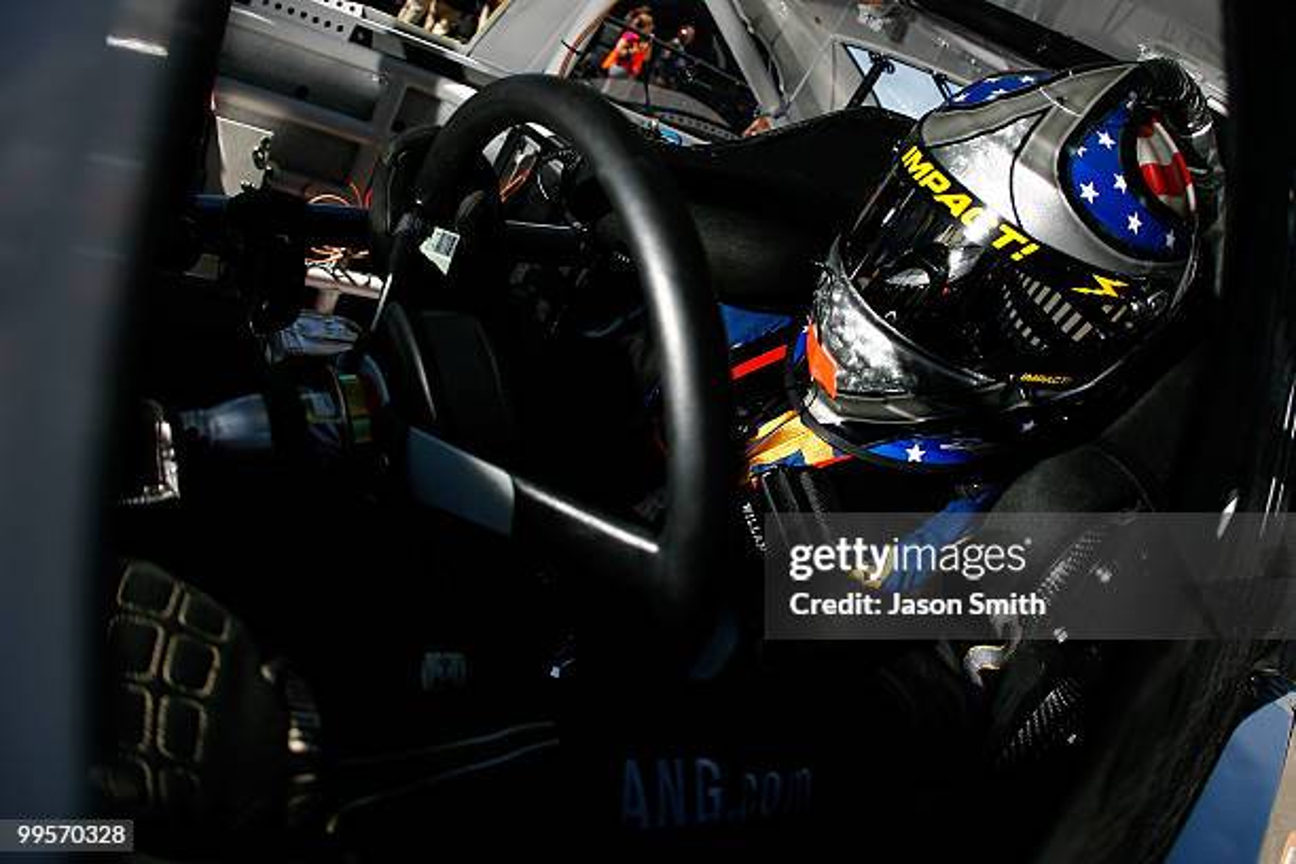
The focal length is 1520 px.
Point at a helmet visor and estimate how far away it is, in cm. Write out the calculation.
Location: (985, 289)
Opposite edges: (854, 229), (1125, 348)
Size in pixels = sqrt((1125 - 854)^2 + (348 - 229)^2) = 296 px
Physical size ≈ 21.8 cm
Depth = focal length * physical size / size in pixels = 1520 * 21.8 / 296 = 111.9 cm
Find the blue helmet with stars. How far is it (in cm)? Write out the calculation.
Location: (1011, 259)
Opposite edges: (829, 437), (1193, 85)
Size in pixels = sqrt((1193 - 829)^2 + (437 - 85)^2) = 506 px
Physical size ≈ 37.6 cm
Depth = focal length * physical size / size in pixels = 1520 * 37.6 / 506 = 112.9 cm
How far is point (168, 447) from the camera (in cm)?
73.0
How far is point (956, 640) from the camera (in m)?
1.092
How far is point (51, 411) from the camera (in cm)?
65.3
